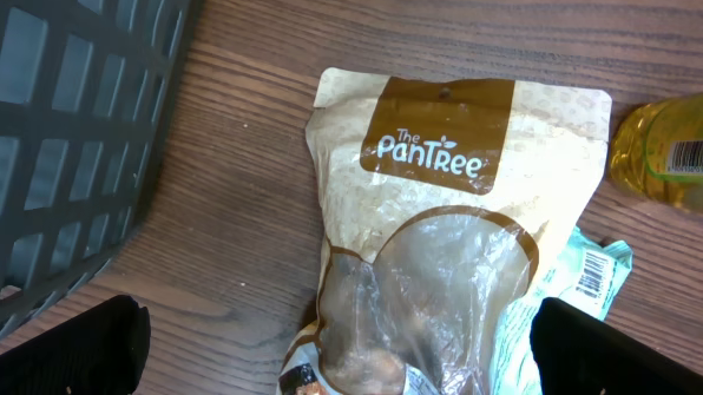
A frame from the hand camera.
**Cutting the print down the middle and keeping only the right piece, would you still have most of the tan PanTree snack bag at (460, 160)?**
Yes.

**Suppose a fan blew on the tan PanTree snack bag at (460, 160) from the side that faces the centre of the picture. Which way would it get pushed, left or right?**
Right.

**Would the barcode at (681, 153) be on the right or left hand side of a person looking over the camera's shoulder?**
Right.

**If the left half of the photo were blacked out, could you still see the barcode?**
Yes.

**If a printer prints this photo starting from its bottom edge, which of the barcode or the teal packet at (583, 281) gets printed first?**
The teal packet.

